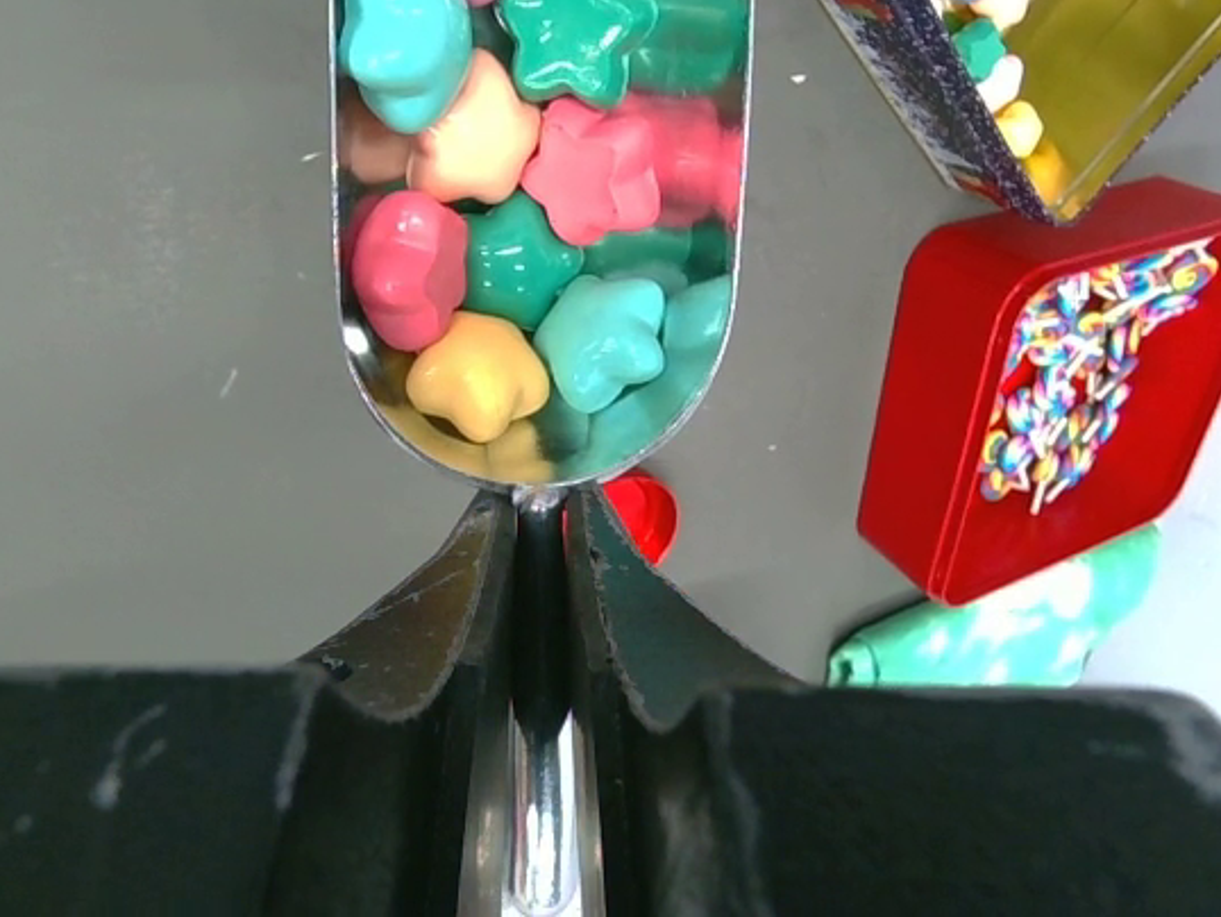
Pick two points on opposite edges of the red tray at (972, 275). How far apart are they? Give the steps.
Real size ≈ 22.4 cm
Edge pixels: (951, 603), (1125, 184)
Size in pixels = √((1125 - 951)² + (603 - 184)²) = 454 px
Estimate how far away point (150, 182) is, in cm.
25.1
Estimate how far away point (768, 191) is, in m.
0.347
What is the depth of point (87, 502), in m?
0.286
